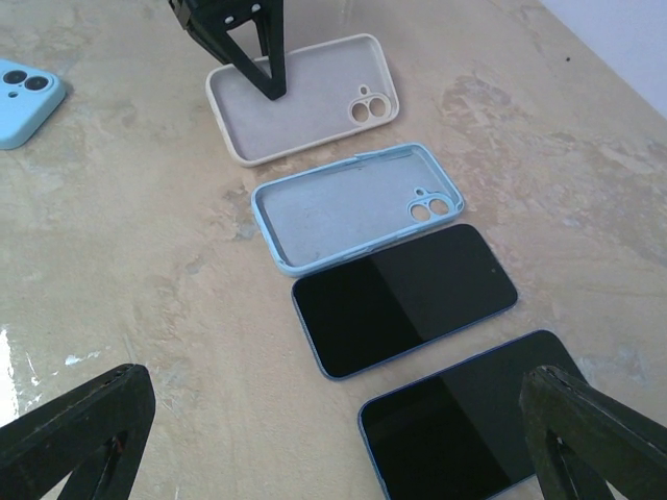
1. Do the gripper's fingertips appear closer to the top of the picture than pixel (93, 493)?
yep
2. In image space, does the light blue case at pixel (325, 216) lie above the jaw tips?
yep
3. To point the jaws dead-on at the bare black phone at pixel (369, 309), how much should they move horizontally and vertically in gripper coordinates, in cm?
right 2.0, then down 8.0
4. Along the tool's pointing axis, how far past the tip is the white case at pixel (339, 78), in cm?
30.5
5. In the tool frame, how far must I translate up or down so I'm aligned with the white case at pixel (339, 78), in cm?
up 4.9
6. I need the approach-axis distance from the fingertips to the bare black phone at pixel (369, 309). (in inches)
5.9
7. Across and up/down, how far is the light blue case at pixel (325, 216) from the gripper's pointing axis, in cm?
left 0.9, then down 3.9
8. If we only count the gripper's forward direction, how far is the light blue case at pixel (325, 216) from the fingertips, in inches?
8.2
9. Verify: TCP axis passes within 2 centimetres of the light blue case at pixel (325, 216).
nope
